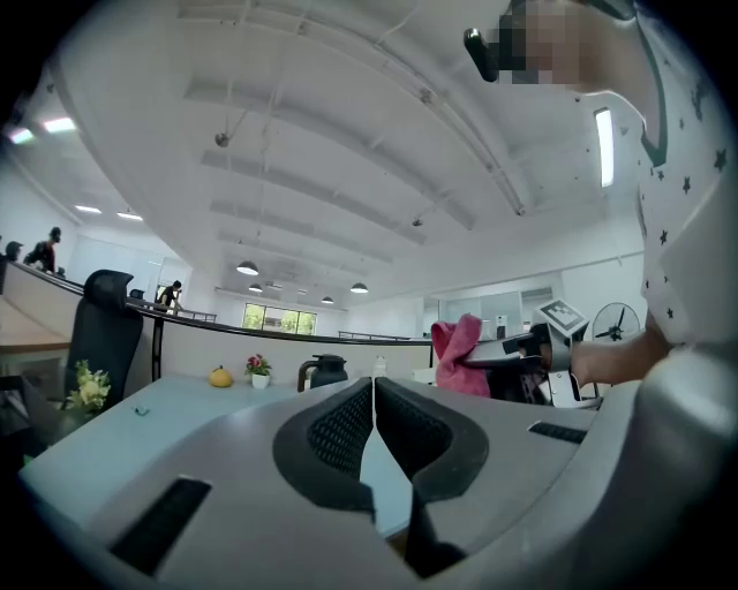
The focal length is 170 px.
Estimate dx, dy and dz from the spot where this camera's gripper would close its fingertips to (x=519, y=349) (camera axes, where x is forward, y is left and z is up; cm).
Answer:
(6.3, -17.9, -1.9)

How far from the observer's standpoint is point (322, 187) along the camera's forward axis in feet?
10.386

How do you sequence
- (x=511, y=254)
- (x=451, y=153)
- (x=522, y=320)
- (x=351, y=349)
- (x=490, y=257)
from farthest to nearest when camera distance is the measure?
(x=522, y=320) → (x=490, y=257) → (x=511, y=254) → (x=451, y=153) → (x=351, y=349)

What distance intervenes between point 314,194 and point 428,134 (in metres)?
2.357

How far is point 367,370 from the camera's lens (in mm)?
1065

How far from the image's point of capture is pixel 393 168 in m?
2.431

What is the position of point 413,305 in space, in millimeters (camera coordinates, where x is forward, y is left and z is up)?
(5189, -1314, -409)

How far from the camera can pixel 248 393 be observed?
583 millimetres

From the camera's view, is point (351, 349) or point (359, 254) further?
point (359, 254)

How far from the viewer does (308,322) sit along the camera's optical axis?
18.751 ft

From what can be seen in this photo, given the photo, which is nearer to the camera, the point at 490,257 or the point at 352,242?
the point at 490,257

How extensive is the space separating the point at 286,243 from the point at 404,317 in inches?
167.29

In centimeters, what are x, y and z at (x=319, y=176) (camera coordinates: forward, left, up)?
(289.2, 95.0, 220.2)

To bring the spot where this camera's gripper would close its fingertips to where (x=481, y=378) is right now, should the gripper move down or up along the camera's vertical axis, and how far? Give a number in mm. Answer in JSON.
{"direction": "down", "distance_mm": 57}

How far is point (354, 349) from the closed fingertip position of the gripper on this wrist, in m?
0.982

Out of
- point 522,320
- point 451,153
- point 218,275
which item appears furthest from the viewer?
point 218,275

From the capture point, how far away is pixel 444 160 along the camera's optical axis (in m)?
2.212

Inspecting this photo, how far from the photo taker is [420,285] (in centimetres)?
474.5

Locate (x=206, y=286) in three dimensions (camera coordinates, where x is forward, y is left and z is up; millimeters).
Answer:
(4443, 5289, 200)

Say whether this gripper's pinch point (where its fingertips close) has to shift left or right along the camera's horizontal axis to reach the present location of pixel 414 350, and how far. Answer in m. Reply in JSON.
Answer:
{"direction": "right", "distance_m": 0.344}

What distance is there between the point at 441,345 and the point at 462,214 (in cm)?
410.8

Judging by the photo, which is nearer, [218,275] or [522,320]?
[522,320]

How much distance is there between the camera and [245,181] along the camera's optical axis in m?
2.729

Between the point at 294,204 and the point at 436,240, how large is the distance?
12.395 ft

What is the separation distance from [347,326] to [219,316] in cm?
442.4

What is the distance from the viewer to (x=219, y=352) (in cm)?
64.4

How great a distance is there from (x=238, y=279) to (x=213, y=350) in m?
6.088
